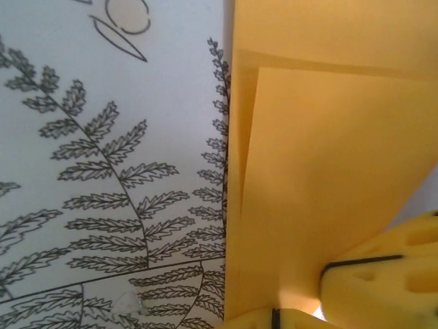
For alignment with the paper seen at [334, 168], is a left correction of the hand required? No
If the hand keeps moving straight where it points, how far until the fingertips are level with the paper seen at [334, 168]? 0.014 metres
